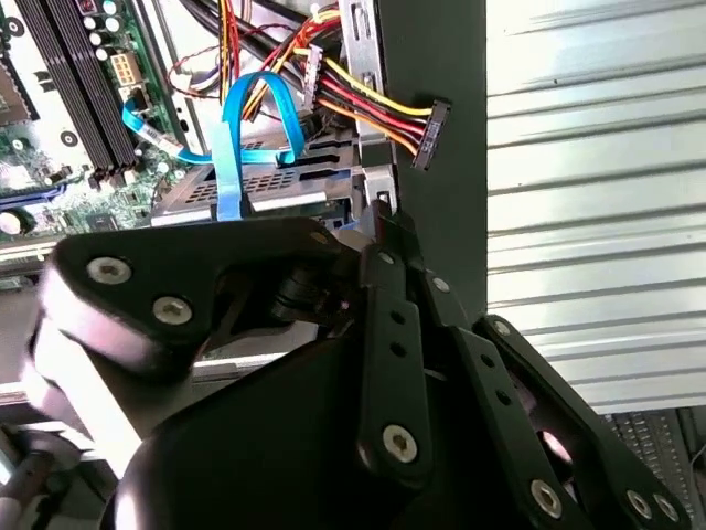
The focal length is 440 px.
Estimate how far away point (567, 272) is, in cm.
40.9
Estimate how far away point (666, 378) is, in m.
0.47
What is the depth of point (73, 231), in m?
0.37
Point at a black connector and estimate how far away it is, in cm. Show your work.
Position in the image: (439, 109)
Edges: (419, 169), (443, 102)
Size in the image = √((443 - 419)² + (169 - 102)²) = 71 px
True size ≈ 2.4 cm
Depth = focal length × true size / size in the image = 440 × 2.4 / 71 = 14.9 cm
